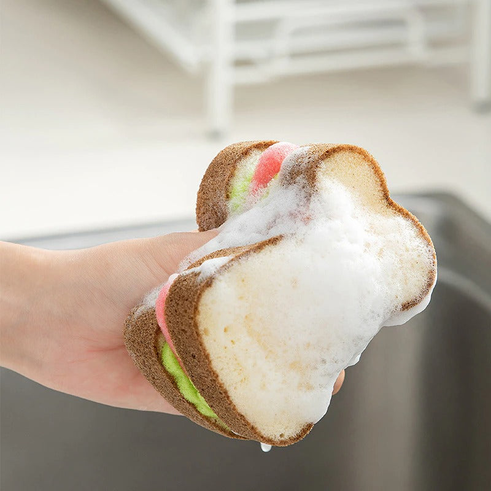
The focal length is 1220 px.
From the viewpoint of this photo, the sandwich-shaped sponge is 43.4 centimetres away.
